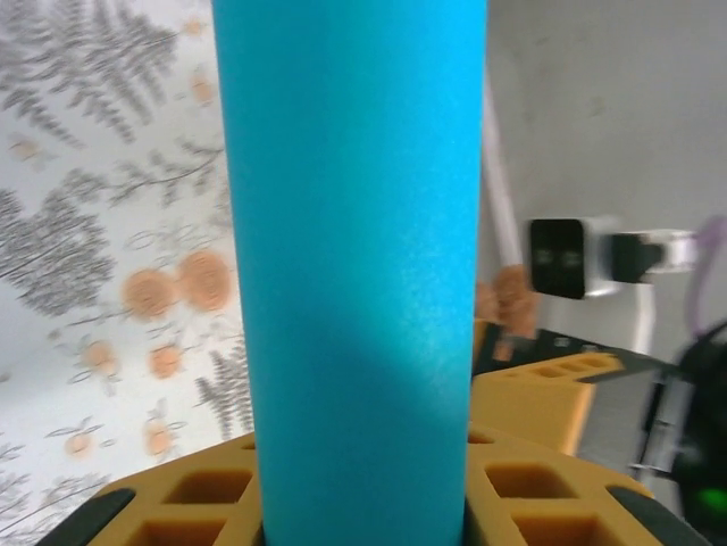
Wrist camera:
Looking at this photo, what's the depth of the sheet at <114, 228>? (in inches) Roughly 9.5 inches from the viewpoint.
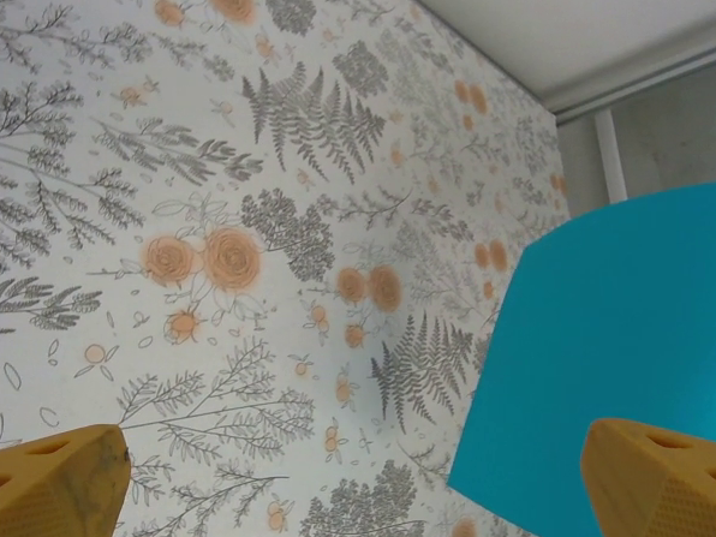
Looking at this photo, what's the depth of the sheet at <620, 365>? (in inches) Roughly 9.3 inches from the viewpoint.
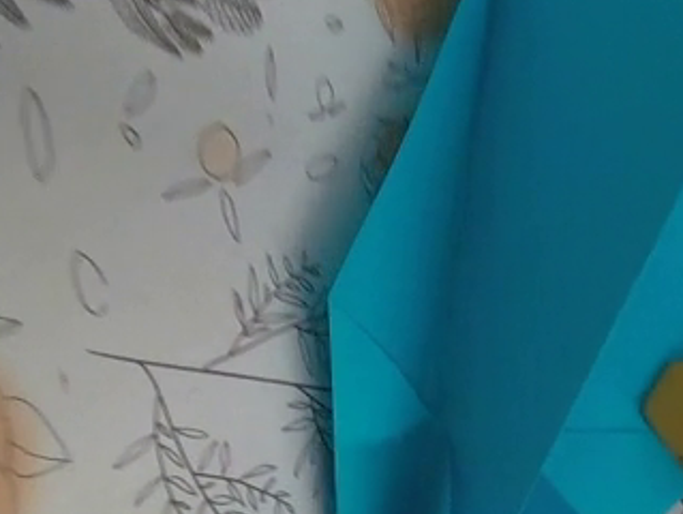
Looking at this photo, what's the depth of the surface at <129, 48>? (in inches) Roughly 5.3 inches from the viewpoint.
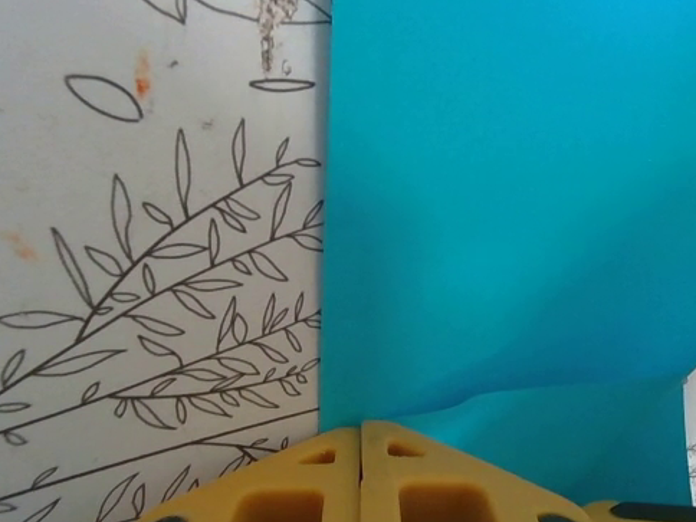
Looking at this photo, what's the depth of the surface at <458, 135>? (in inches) Roughly 3.2 inches from the viewpoint.
